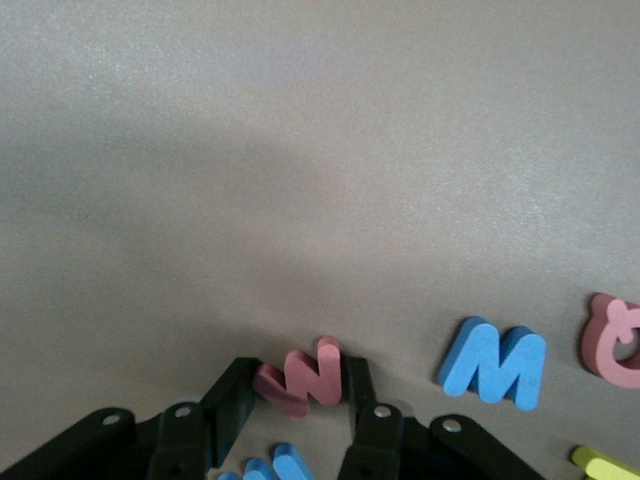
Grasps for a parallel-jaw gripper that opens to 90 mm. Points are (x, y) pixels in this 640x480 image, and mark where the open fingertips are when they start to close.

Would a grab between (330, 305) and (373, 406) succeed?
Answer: No

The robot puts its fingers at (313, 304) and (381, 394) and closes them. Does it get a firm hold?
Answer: No

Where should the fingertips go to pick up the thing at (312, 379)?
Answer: [[283, 321], [338, 428]]

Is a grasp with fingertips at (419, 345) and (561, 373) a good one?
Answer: Yes

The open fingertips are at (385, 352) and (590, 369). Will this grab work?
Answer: No

